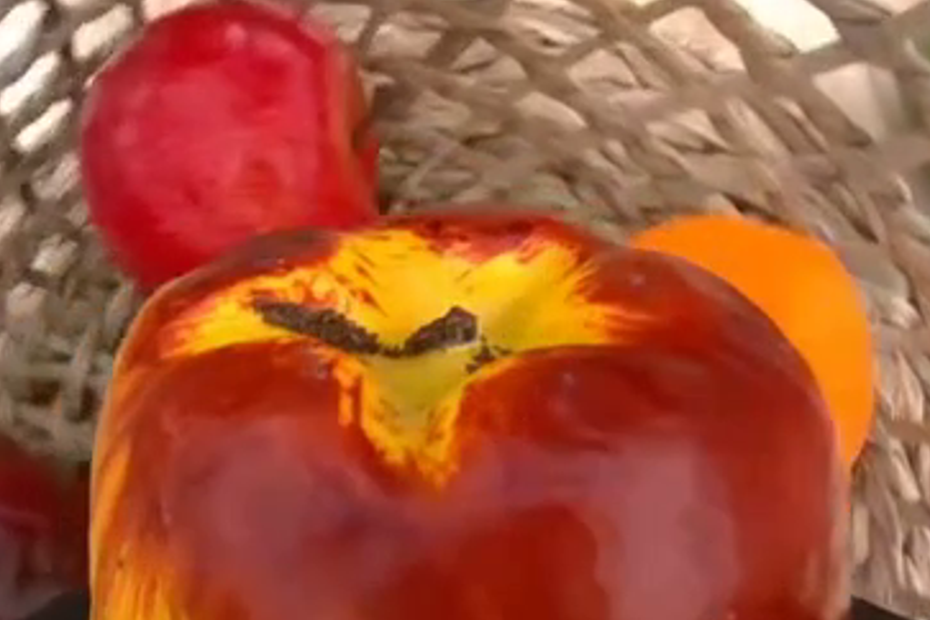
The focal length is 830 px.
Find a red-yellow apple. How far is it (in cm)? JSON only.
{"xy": [462, 572], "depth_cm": 6.1}
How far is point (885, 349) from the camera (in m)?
0.213
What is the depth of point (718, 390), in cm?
6.9
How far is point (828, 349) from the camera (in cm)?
17.3
